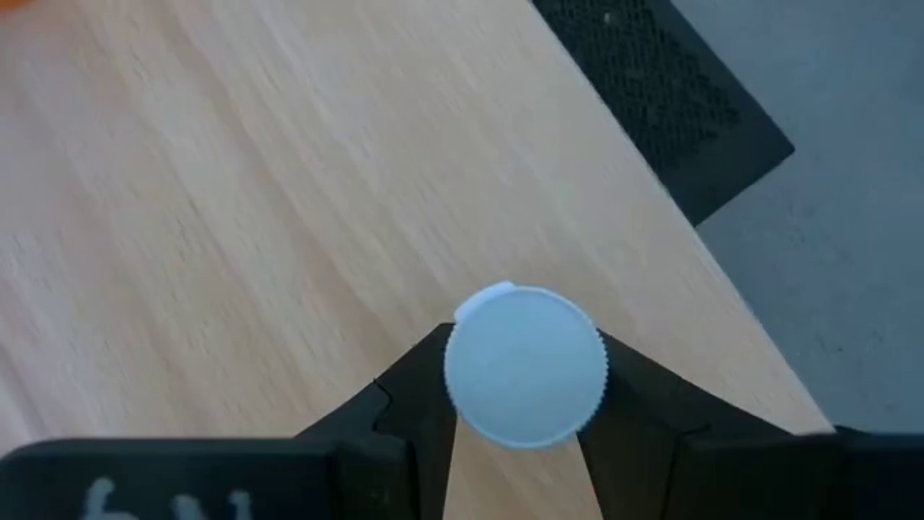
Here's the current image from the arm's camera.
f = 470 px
The white cap is approximately 1.1 inches in width.
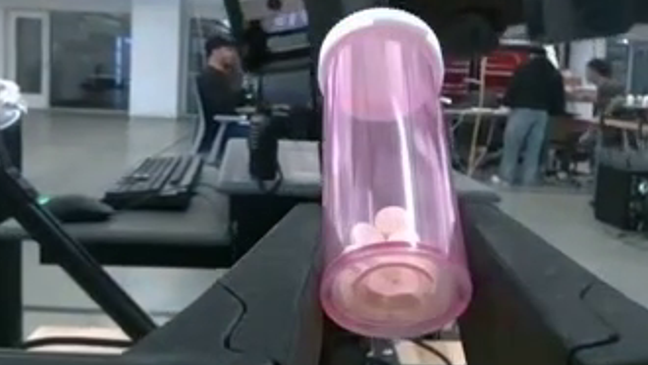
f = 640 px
The pink bottle is approximately 0.8 inches in width.
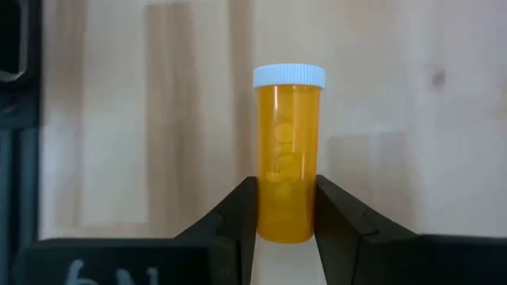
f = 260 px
The orange medicine bottle is approximately 0.8 inches in width.
